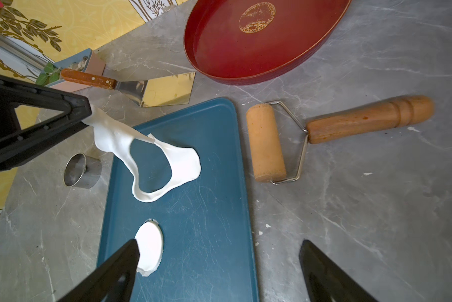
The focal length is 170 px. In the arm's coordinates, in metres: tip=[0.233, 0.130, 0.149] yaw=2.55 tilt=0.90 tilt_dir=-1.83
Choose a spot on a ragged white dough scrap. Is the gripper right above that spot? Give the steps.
Ragged white dough scrap: pixel (149, 238)
Spot straight below the gripper: (259, 234)
Error right in the image ≈ -0.171 m
Error up in the image ≈ -0.010 m
Image right, in the arm's axes = (cos(yaw), sin(yaw)) = (cos(2.55), sin(2.55)) = (-0.830, 0.558)
Image up, in the arm's axes = (-sin(yaw), cos(yaw)) = (-0.558, -0.830)
Move = error right × image right + error up × image up = -0.171 × (-0.830, 0.558) + (-0.010) × (-0.558, -0.830) = (0.148, -0.087) m
Goal = tip + move = (0.233, 0.130) + (0.148, -0.087) = (0.381, 0.043) m
Distance to move = √(0.148² + (-0.087)²) = 0.172 m
Lined up (within 0.02 m)? 0.172 ≥ 0.02, so no
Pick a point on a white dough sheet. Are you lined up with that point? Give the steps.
White dough sheet: pixel (114, 135)
Spot straight below the gripper: (259, 234)
Error right in the image ≈ -0.121 m
Error up in the image ≈ 0.092 m
Image right, in the arm's axes = (cos(yaw), sin(yaw)) = (cos(2.55), sin(2.55)) = (-0.830, 0.558)
Image up, in the arm's axes = (-sin(yaw), cos(yaw)) = (-0.558, -0.830)
Move = error right × image right + error up × image up = -0.121 × (-0.830, 0.558) + 0.092 × (-0.558, -0.830) = (0.049, -0.144) m
Goal = tip + move = (0.233, 0.130) + (0.049, -0.144) = (0.282, -0.014) m
Distance to move = √(0.049² + (-0.144)²) = 0.152 m
Lined up (within 0.02 m)? 0.152 ≥ 0.02, so no
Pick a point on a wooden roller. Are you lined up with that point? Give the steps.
Wooden roller: pixel (402, 111)
Spot straight below the gripper: (259, 234)
Error right in the image ≈ 0.162 m
Error up in the image ≈ 0.115 m
Image right, in the arm's axes = (cos(yaw), sin(yaw)) = (cos(2.55), sin(2.55)) = (-0.830, 0.558)
Image up, in the arm's axes = (-sin(yaw), cos(yaw)) = (-0.558, -0.830)
Move = error right × image right + error up × image up = 0.162 × (-0.830, 0.558) + 0.115 × (-0.558, -0.830) = (-0.199, -0.005) m
Goal = tip + move = (0.233, 0.130) + (-0.199, -0.005) = (0.034, 0.125) m
Distance to move = √((-0.199)² + (-0.005)²) = 0.199 m
Lined up (within 0.02 m)? 0.199 ≥ 0.02, so no
